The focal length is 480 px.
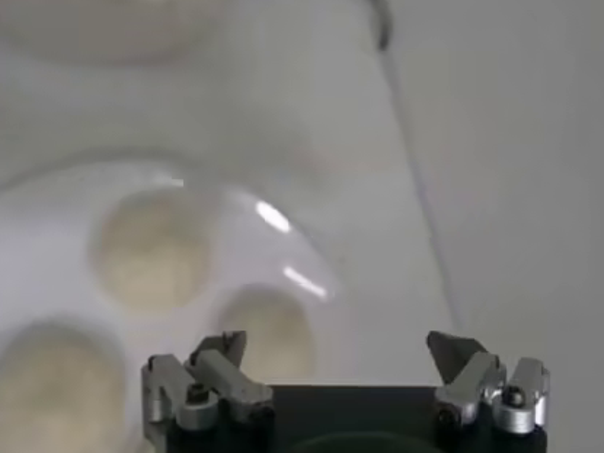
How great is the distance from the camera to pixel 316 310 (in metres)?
0.381

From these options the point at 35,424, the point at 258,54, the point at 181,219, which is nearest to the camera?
the point at 35,424

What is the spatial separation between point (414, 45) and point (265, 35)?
15.9 cm

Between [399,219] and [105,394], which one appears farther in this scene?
[399,219]

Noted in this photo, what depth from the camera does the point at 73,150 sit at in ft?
1.093

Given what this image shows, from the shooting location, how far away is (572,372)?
0.425 m

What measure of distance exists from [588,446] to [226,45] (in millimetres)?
463

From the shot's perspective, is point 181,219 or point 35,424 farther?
point 181,219

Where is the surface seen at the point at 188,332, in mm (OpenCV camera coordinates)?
(-81, 75, 341)

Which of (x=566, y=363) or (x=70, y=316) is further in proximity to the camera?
(x=566, y=363)

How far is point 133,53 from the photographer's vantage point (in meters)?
0.367

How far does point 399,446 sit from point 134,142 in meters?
0.289

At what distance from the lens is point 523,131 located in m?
0.470

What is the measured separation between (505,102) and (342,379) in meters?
0.319

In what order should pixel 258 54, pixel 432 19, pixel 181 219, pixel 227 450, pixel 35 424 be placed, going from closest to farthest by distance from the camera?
pixel 227 450, pixel 35 424, pixel 181 219, pixel 258 54, pixel 432 19

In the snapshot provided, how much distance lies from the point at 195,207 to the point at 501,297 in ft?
0.979

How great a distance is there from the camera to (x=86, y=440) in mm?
305

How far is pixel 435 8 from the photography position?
0.500 m

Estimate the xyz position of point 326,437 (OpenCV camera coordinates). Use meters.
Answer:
(0.007, 0.062, 0.140)

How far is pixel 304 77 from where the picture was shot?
422 millimetres

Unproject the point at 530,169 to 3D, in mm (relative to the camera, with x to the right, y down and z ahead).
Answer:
(228, -57, 466)

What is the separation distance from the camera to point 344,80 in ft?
1.435

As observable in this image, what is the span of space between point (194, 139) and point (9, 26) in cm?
14.6
